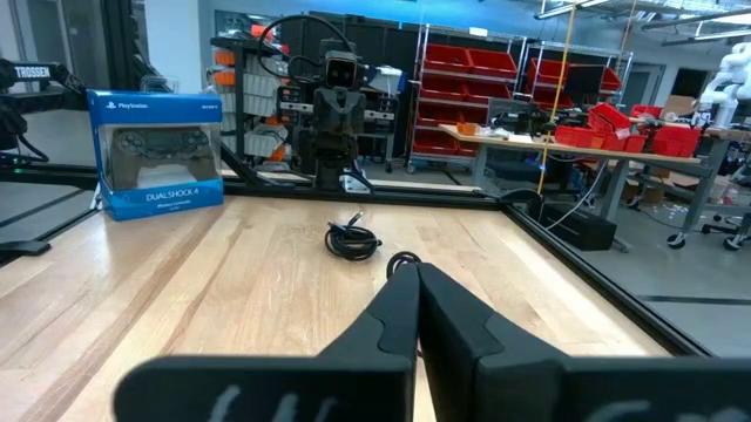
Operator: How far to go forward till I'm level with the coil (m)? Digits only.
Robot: 0.386
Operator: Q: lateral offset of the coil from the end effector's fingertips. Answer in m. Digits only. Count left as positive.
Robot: +0.046
